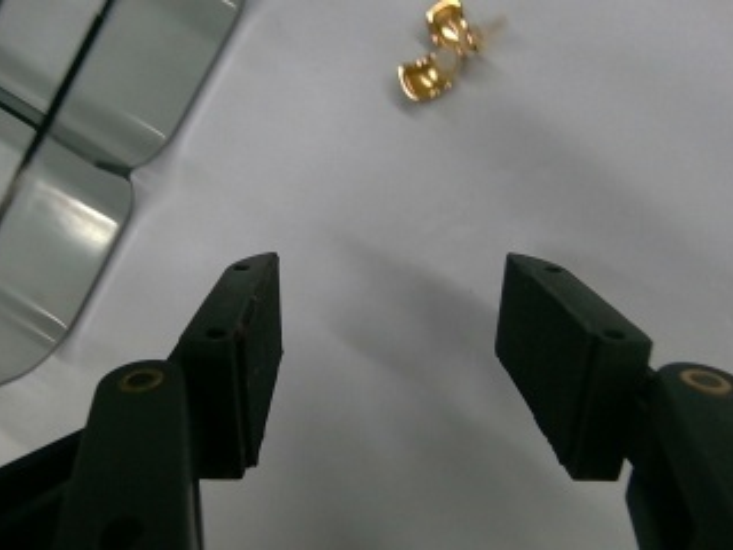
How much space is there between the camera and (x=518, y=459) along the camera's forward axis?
0.129 meters

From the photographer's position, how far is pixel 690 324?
124 millimetres

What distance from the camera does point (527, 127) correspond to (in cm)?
12.3

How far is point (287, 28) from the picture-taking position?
12.4 cm

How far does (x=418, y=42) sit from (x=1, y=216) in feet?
0.393

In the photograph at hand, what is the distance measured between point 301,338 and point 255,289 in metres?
0.049

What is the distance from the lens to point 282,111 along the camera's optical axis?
126mm

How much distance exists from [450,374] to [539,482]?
0.118ft

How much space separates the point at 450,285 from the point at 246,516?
0.083 metres

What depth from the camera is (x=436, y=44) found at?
12.2 cm

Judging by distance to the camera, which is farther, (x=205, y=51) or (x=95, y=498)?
(x=205, y=51)

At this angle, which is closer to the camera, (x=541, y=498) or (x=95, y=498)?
(x=95, y=498)

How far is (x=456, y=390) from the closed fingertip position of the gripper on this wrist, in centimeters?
3.3

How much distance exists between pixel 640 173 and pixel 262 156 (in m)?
0.093

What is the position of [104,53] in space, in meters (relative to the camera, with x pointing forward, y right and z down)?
(0.127, -0.069, -0.058)

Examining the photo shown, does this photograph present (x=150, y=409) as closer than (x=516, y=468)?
Yes

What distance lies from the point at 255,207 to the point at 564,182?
0.254 feet

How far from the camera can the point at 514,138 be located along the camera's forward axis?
0.404 ft

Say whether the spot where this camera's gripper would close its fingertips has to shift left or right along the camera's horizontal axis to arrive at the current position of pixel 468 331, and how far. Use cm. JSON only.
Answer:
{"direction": "right", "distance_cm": 2.1}

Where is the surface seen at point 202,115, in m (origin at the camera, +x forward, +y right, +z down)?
(0.127, -0.042, -0.041)

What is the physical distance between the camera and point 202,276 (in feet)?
0.426

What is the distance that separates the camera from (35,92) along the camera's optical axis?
128 mm

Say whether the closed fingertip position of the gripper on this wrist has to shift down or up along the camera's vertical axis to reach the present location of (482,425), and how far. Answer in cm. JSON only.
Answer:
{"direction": "down", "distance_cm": 3.2}

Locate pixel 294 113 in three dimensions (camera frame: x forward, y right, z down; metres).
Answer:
(0.126, -0.018, -0.041)

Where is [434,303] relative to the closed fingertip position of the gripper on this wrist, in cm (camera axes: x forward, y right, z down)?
(1.4, 1.2, 0.1)
